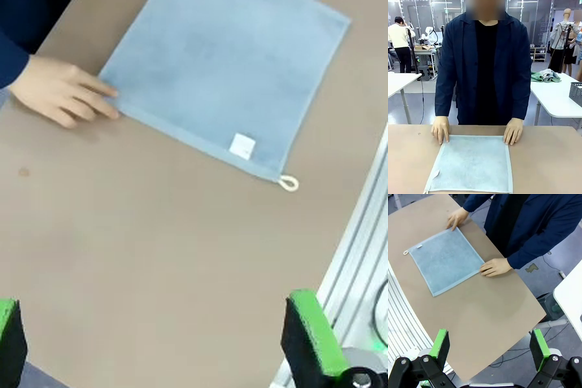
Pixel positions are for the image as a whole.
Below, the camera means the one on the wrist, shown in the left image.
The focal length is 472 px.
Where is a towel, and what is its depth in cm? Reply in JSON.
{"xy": [227, 66], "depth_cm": 76.0}
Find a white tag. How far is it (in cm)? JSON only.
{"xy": [243, 144], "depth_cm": 72.5}
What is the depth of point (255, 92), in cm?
74.5
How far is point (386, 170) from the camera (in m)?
0.83
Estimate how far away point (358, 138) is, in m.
0.71
